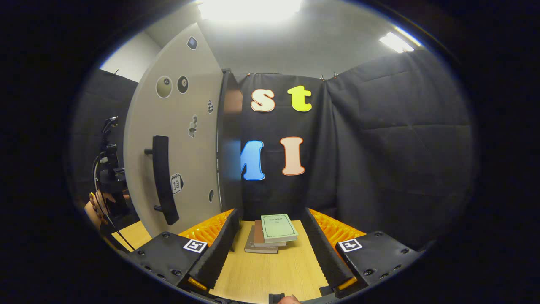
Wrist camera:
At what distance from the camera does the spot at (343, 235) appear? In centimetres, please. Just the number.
7.5

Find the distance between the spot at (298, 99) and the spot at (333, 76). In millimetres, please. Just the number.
465

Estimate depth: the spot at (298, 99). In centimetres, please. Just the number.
88.2

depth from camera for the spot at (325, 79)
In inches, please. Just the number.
35.0

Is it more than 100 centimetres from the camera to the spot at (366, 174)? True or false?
false

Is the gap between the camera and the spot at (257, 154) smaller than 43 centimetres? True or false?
false

